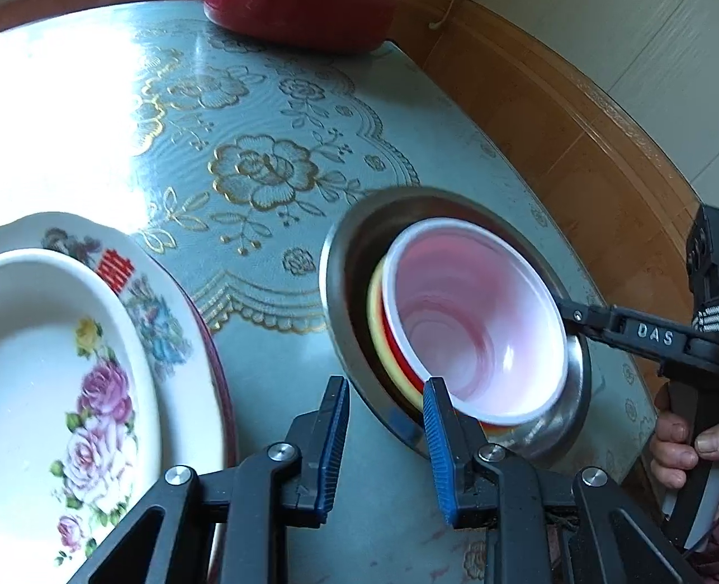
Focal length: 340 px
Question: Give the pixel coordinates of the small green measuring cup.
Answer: I can't find the small green measuring cup in this picture.

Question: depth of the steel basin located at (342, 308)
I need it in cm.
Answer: 14.1 cm

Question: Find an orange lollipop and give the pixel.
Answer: This photo doesn't show any orange lollipop.

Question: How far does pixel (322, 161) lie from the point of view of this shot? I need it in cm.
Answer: 28.1 cm

